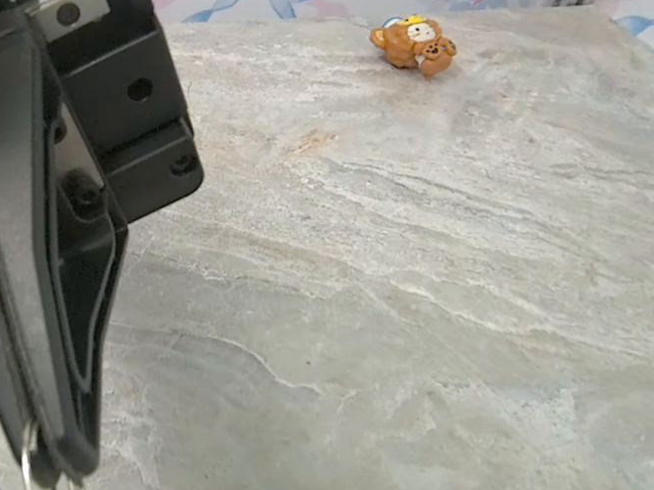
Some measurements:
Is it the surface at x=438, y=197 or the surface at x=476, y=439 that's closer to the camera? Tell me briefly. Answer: Should be the surface at x=476, y=439.
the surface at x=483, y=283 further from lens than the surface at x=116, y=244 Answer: Yes.
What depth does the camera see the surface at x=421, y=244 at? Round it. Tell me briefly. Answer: Looks like 21 inches.
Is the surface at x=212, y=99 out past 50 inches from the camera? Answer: No.
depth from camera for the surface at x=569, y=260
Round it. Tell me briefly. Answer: Around 22 inches.
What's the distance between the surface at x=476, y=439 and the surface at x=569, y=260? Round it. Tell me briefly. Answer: About 7 inches, straight-line.
